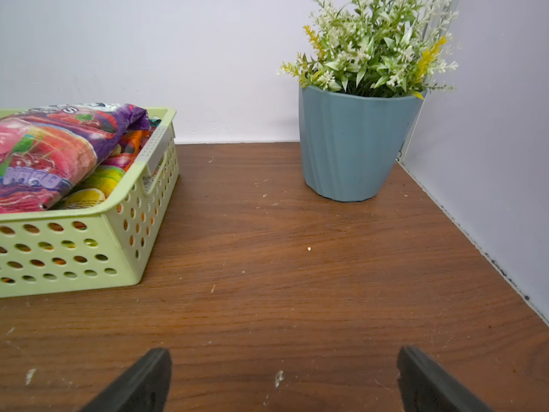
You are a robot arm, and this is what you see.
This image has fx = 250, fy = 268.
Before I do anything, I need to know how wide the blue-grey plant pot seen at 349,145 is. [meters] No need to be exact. ~0.11 m
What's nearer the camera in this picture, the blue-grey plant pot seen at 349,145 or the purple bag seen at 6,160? the purple bag
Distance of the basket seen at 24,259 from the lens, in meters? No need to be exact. ~0.18 m
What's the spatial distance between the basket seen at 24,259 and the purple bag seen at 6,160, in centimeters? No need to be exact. ~7 cm
